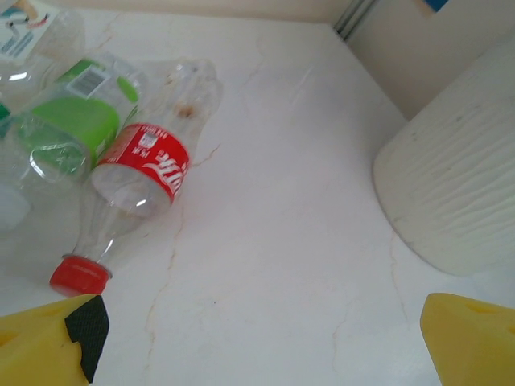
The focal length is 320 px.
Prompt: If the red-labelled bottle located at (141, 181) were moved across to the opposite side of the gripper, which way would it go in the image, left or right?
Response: Right.

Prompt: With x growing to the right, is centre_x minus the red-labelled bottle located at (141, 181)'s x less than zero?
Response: No.

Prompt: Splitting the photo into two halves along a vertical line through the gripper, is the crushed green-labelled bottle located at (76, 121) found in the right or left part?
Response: Left.

